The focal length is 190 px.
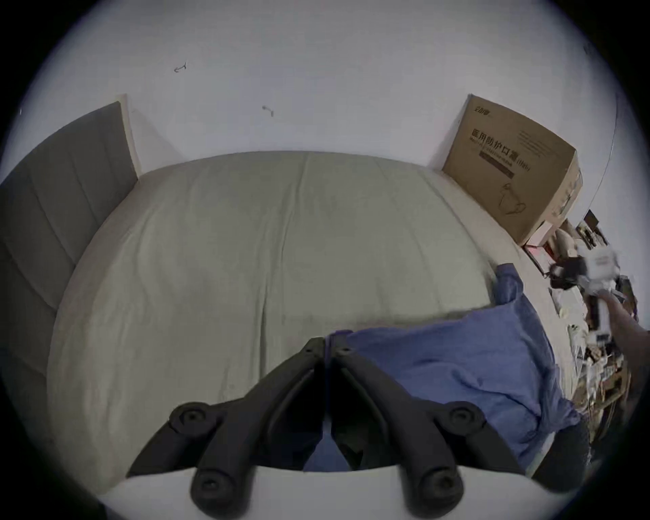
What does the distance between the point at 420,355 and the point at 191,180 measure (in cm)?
69.8

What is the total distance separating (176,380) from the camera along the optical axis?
0.16 metres

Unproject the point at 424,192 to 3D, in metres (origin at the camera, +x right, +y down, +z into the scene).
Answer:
(0.341, -0.238, 0.582)

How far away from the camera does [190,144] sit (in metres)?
0.54

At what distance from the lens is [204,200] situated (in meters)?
0.40

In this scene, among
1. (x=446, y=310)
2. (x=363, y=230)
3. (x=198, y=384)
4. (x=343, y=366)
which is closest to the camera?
(x=343, y=366)

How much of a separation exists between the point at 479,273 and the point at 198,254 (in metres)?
0.58

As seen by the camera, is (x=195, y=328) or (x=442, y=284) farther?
(x=442, y=284)

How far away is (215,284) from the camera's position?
0.26 metres

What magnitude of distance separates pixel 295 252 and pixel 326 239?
65mm

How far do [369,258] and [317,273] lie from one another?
0.10 meters

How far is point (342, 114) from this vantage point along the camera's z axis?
61.4cm

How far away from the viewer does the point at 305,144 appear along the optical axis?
27.07 inches

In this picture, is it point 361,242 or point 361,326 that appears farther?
point 361,242

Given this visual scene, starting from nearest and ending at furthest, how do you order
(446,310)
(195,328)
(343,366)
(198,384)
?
(343,366)
(198,384)
(195,328)
(446,310)

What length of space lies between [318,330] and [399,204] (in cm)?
40.2

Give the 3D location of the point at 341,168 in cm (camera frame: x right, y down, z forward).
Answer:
(5.3, -31.3, 59.9)

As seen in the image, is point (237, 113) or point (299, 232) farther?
point (237, 113)

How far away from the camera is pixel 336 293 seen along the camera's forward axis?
0.913 feet

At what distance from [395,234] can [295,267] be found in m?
0.23

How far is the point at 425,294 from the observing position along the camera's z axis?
0.29 m

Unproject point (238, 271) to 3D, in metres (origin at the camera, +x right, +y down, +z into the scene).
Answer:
(-0.134, 0.016, 0.280)

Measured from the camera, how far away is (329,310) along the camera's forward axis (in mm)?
258
